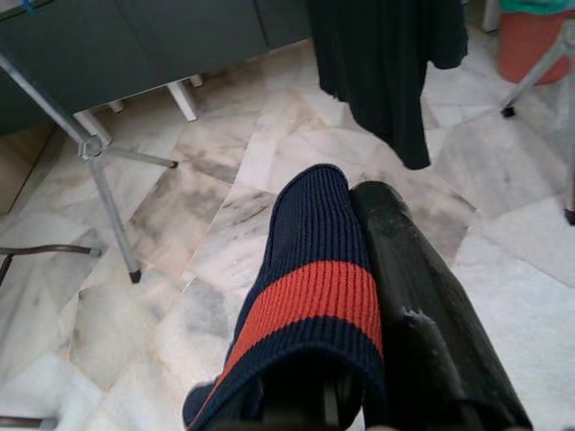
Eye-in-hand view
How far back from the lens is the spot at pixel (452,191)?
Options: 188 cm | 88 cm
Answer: 88 cm
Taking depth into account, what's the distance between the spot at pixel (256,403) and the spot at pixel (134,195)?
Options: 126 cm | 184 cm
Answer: 126 cm
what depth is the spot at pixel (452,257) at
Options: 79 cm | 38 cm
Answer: 79 cm
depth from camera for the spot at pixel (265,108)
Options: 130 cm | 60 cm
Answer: 130 cm
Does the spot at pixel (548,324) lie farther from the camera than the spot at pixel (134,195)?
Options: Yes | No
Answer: No
